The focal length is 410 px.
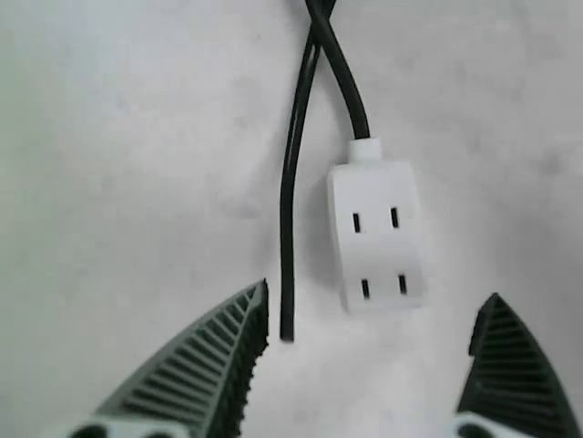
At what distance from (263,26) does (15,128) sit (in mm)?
106

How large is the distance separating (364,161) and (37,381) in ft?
0.56

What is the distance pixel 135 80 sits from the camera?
15.5 cm

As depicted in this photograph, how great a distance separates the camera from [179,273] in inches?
6.56

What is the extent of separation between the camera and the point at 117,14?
0.15 metres

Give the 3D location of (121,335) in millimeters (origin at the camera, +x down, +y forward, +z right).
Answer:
(49, 175, -72)

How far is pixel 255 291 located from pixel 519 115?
108 mm

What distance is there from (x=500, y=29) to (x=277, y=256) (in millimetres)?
111

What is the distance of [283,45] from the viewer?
0.15 m

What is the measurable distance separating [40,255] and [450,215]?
6.48 inches

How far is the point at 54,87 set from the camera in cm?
15.9

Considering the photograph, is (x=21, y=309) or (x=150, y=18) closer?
(x=150, y=18)

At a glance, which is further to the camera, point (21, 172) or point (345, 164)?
point (21, 172)

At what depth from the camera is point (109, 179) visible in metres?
0.16

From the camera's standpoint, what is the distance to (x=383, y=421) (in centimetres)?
17.0

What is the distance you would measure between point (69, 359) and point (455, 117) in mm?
185

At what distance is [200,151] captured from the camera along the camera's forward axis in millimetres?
157

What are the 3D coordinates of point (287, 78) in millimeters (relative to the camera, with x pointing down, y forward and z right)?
(-51, 149, -2)

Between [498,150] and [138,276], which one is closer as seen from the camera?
[498,150]

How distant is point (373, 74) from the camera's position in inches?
5.73

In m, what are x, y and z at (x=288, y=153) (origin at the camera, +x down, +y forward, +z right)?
(-0.024, 0.150, -0.001)
